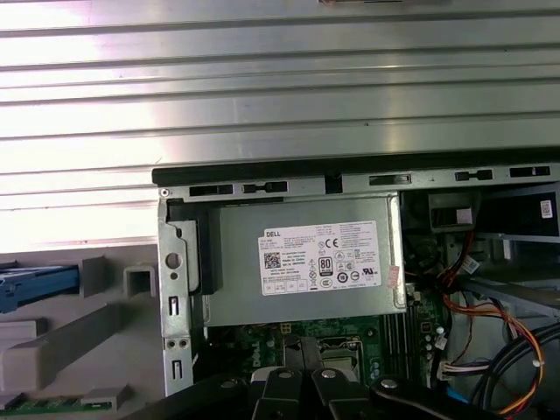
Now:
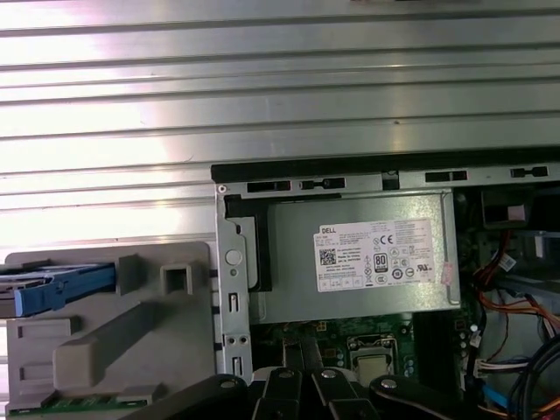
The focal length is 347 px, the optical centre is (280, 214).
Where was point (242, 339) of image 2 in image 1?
[182, 343]
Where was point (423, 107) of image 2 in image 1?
[392, 108]
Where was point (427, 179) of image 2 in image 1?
[371, 183]
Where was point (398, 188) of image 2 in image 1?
[342, 192]
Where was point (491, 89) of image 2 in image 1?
[460, 91]
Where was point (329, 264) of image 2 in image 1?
[273, 268]
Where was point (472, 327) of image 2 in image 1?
[439, 330]
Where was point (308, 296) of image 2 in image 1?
[252, 299]
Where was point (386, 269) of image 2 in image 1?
[331, 273]
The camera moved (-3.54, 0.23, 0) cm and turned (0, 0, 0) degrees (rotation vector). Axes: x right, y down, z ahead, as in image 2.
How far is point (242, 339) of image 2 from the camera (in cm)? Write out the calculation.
Same point in image 1: (182, 343)
Lens distortion: small
Without the rotation = (182, 343) rotated by (0, 0, 0) degrees = (182, 343)
Parallax in x = 182 - 242 = -60 px
Pixels from centre = 182 - 280 = -98 px
Depth = (focal length · move right - pixels from centre · move ahead) / parallax = (347 · (-3.54) - (-98) · 0) / (-60) = (-1228.38 - 0) / (-60) = -1228.38 / (-60) = 20.5 cm
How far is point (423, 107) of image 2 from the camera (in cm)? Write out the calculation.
Same point in image 1: (392, 108)
Lens distortion: small
Without the rotation = (392, 108) rotated by (0, 0, 0) degrees = (392, 108)
Parallax in x = 392 - 423 = -31 px
Pixels from centre = 392 - 280 = 112 px
Depth = (focal length · move right - pixels from centre · move ahead) / parallax = (347 · (-3.54) - 112 · 0) / (-31) = (-1228.38 - 0) / (-31) = -1228.38 / (-31) = 39.6 cm
